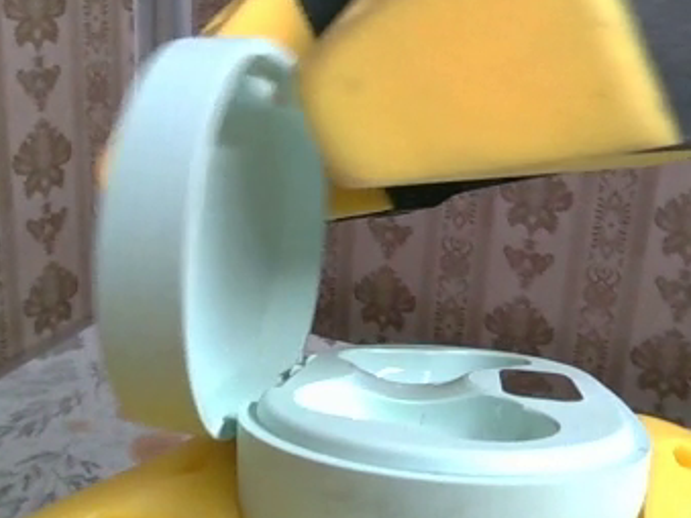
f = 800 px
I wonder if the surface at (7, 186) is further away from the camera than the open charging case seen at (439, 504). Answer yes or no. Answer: yes
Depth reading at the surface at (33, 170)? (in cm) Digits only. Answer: 73
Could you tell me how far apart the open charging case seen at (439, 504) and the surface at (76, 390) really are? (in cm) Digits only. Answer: 67
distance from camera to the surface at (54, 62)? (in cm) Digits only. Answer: 72
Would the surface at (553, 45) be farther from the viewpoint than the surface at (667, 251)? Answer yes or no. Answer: no
